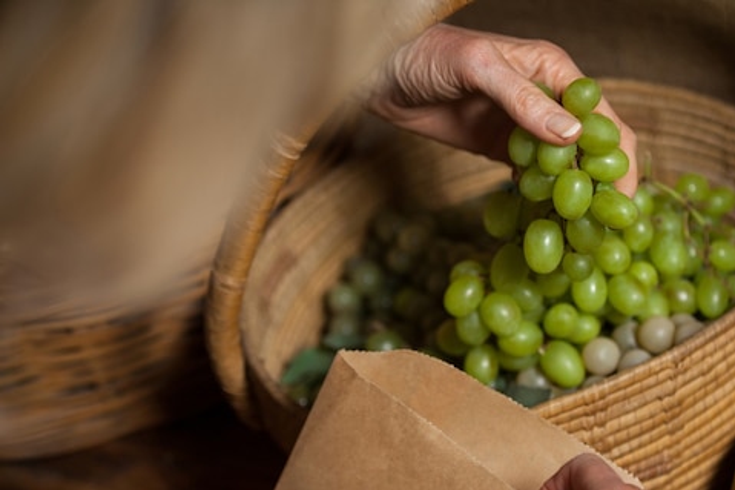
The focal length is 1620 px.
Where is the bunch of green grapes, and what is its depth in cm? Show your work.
Pixel: (593, 258)
Edge pixels: (436, 332), (734, 200)
Size in the image = √((734 − 436)² + (332 − 200)²) = 326 px
Real size ≈ 16.2 cm
Depth = focal length × real size / size in the image = 1620 × 16.2 / 326 = 80.5 cm
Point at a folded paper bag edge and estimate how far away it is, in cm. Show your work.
Pixel: (470, 413)
Edge pixels: (341, 352), (642, 487)
Size in the image = √((642 − 341)² + (487 − 352)²) = 330 px
Real size ≈ 14.0 cm
Depth = focal length × real size / size in the image = 1620 × 14.0 / 330 = 68.7 cm
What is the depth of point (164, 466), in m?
0.94
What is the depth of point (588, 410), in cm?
72.6
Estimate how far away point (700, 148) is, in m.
0.94
